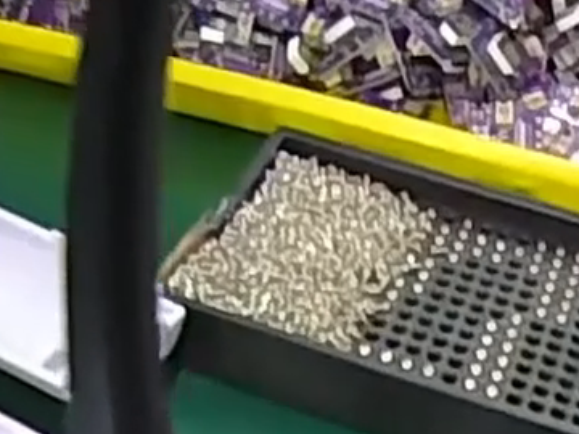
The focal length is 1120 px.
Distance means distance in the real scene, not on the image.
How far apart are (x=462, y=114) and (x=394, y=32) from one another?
39 mm

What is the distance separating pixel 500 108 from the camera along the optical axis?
15.07 inches

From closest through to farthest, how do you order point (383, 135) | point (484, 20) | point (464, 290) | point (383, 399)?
point (383, 399) < point (464, 290) < point (383, 135) < point (484, 20)

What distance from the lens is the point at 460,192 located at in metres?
0.352

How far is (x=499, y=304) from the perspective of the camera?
32.1 centimetres

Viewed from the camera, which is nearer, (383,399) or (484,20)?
(383,399)

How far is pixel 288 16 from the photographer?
42.8 cm

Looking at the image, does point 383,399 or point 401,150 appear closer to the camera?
point 383,399

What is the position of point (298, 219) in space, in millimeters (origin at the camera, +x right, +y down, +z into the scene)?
(3, 1, 335)

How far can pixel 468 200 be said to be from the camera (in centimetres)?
35.0

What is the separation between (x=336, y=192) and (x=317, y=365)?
0.074m

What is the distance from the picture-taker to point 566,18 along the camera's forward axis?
0.416m

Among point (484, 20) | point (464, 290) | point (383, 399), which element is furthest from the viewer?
point (484, 20)

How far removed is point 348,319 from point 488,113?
0.384ft

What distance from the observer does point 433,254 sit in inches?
13.17

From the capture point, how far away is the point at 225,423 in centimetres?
31.3

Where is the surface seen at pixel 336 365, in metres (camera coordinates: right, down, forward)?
(0.012, 0.038, 0.288)

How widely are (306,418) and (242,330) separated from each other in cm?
3.0

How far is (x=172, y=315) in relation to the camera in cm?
29.4

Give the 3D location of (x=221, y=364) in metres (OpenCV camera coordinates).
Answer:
(-0.018, 0.039, 0.303)
